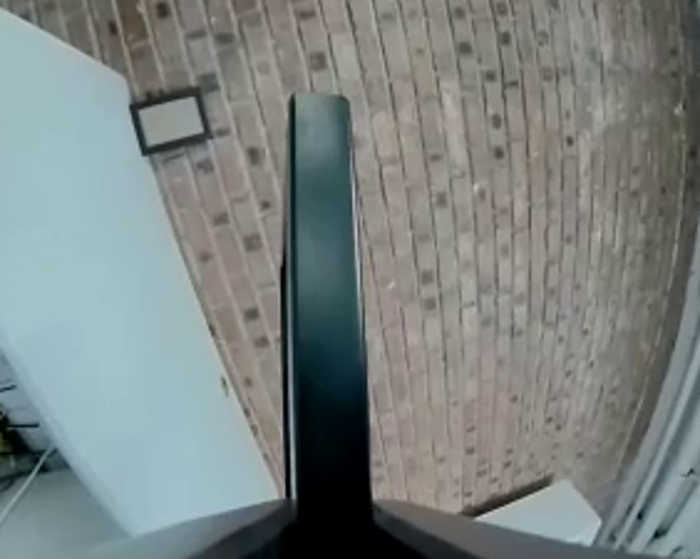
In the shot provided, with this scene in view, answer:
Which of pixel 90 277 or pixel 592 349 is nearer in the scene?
pixel 90 277

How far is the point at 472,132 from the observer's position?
908 millimetres

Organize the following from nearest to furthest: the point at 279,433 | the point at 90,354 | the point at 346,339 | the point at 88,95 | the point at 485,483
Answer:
1. the point at 346,339
2. the point at 90,354
3. the point at 88,95
4. the point at 279,433
5. the point at 485,483

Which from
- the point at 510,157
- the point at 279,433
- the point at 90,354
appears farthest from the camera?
the point at 279,433

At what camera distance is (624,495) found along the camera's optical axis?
192.0cm

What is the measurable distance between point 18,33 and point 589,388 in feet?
6.14

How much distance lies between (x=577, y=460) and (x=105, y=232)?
2.04 meters

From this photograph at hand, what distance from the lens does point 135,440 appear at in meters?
0.38

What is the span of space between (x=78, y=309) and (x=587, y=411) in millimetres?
1779

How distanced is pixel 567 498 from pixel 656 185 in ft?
4.29

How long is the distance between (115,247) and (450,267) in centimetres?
81.2

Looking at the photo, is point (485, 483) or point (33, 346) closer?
point (33, 346)

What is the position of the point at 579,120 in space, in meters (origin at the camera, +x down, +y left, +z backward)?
(-0.461, -0.654, -0.965)

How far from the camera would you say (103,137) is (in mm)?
517

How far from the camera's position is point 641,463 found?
178.1 cm

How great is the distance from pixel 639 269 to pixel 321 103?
5.063ft

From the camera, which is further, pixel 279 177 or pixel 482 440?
pixel 482 440

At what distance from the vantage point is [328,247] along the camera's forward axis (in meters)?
0.10

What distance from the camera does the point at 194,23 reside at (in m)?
0.68

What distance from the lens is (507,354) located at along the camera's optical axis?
1179 mm

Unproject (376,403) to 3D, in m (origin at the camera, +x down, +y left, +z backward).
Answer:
(0.382, -0.084, -1.117)

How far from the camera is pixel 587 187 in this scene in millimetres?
1043

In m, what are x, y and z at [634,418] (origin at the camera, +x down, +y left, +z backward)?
(0.663, -1.442, -1.579)
